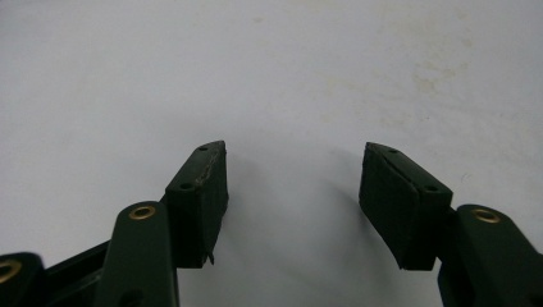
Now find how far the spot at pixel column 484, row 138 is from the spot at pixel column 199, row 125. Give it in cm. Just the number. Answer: 13.4
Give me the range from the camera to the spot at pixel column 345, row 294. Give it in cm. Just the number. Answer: 9.5
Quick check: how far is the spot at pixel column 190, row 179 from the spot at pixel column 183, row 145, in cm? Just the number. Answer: 5.6
